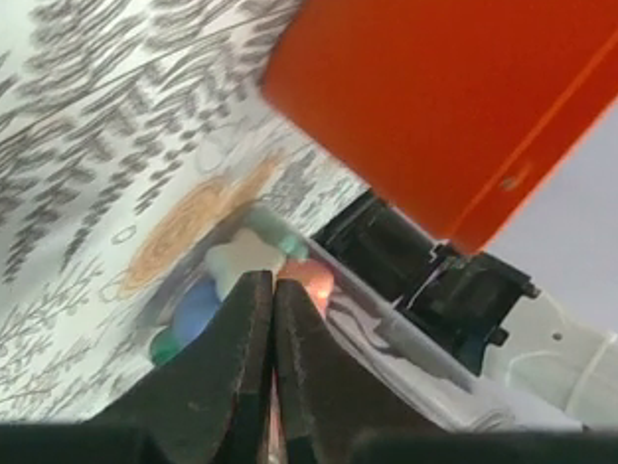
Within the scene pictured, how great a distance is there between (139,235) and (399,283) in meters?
0.434

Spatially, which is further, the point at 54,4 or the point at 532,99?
the point at 532,99

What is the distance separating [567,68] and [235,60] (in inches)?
2.38

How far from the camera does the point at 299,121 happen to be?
0.170 m

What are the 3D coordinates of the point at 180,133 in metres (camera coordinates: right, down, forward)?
(-0.025, -0.019, 0.151)

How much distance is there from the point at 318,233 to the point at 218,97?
0.376 metres

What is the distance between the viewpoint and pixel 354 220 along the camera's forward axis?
0.595 m

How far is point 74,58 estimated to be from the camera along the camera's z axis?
97 mm

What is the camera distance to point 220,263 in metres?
0.232

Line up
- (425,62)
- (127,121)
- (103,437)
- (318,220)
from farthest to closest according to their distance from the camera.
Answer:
(318,220), (425,62), (127,121), (103,437)

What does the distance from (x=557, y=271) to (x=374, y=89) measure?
0.754 meters

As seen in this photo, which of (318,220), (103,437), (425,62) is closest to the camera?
(103,437)

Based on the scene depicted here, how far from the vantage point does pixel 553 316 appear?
22.44 inches

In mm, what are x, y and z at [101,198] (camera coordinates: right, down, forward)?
(-38, -6, 139)

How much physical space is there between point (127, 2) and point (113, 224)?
0.211 feet

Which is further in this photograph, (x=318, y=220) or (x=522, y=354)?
(x=522, y=354)

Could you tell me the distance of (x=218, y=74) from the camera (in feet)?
0.474

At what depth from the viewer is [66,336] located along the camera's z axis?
18.4 cm

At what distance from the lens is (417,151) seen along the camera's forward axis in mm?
158

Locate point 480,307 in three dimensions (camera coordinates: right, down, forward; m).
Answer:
(0.126, 0.055, 0.580)

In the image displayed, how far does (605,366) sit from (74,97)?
511mm

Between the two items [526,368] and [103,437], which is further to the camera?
[526,368]

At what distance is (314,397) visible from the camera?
0.284ft
